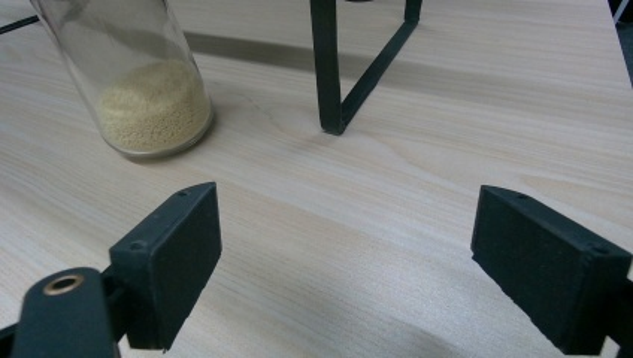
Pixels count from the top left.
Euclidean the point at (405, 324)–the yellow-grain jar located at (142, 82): 13 cm.
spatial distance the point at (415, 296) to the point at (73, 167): 15 cm.
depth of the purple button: Not in view.
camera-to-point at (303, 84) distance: 19 cm.
